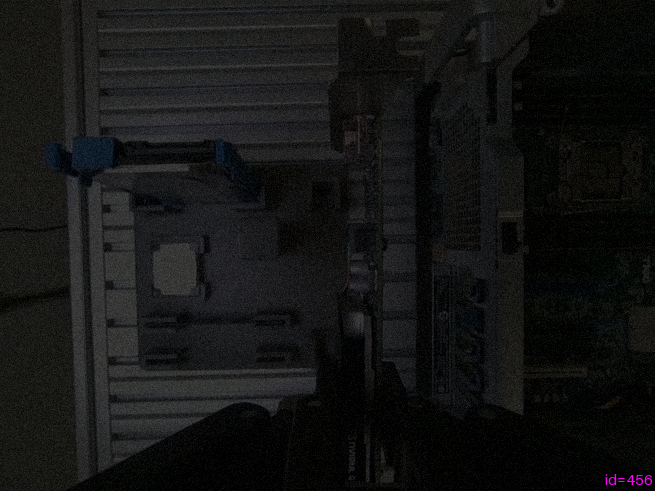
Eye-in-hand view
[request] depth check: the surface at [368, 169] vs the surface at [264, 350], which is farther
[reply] The surface at [264, 350].
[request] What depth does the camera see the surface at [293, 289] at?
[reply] Around 41.0 cm.
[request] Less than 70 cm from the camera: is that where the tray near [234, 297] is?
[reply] Yes.
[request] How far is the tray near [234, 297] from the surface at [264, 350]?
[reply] Around 6.1 cm.
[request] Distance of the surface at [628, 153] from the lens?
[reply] Around 39.1 cm.
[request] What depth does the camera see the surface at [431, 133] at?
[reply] Around 38.0 cm.
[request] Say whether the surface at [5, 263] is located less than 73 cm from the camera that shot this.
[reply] No.
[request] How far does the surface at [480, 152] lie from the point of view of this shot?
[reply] Around 26.9 cm.
